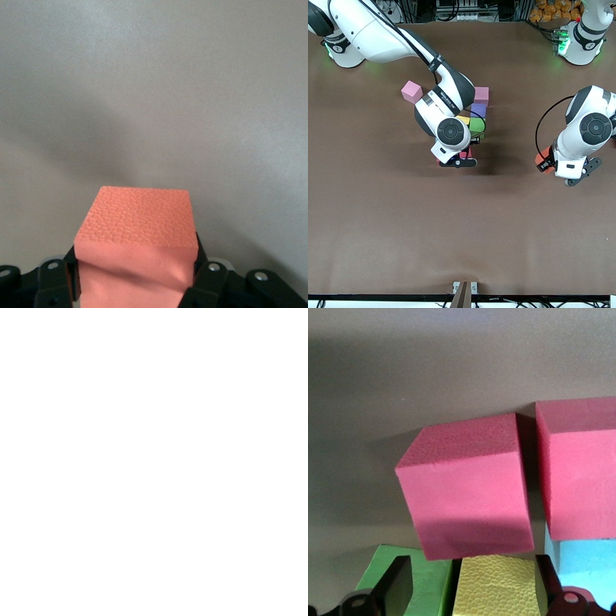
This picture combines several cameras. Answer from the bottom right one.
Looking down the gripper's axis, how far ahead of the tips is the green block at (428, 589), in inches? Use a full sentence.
The axial distance from the jaws to the green block at (428, 589) is 1.6 inches.

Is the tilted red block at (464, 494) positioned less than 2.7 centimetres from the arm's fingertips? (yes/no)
no

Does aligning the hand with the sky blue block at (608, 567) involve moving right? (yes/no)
yes

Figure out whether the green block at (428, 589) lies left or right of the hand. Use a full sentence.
The side of the gripper that the green block at (428, 589) is on is the left.

